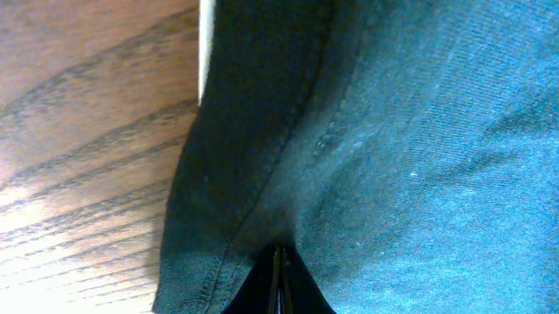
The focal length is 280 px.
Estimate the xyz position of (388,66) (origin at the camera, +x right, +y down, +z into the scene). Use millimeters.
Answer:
(25, -21, 65)

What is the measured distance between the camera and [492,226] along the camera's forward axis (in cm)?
9.9

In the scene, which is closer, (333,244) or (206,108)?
(206,108)

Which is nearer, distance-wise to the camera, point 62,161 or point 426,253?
point 62,161

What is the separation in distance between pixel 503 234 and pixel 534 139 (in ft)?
0.132

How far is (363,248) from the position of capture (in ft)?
0.320

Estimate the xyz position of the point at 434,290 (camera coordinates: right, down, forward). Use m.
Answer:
(0.065, 0.056, 0.119)

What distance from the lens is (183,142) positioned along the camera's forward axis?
68 mm

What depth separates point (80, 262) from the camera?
90 mm

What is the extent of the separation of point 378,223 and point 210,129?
0.061 meters

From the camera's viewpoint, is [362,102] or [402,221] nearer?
[362,102]

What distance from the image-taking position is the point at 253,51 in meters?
0.060

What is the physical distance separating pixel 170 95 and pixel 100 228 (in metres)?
0.049

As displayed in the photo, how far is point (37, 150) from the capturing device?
0.064 meters

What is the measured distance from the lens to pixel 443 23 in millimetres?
61

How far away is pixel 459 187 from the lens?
0.288 ft

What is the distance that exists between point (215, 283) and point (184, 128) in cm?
5.9
